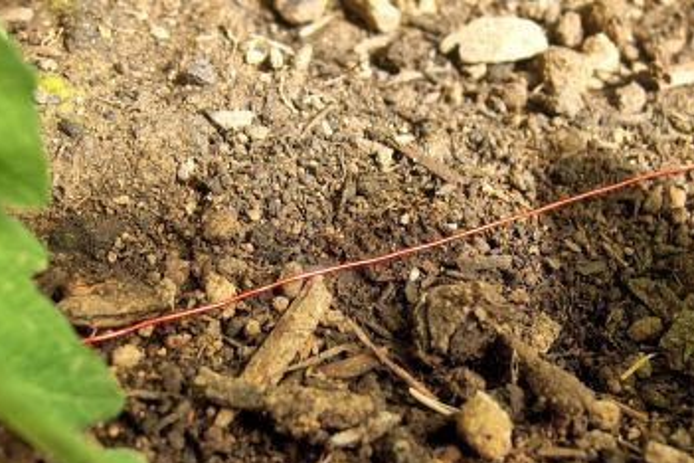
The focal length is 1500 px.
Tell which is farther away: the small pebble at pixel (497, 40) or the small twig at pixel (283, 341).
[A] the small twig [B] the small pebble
[B] the small pebble
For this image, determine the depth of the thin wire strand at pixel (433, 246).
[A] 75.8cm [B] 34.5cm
[B] 34.5cm
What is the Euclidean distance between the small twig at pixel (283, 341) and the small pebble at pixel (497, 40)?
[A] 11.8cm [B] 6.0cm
[A] 11.8cm
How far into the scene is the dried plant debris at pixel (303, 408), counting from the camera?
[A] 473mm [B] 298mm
[B] 298mm
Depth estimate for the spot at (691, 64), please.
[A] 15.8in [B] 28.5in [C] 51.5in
[A] 15.8in
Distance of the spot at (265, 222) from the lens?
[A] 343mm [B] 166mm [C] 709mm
[A] 343mm
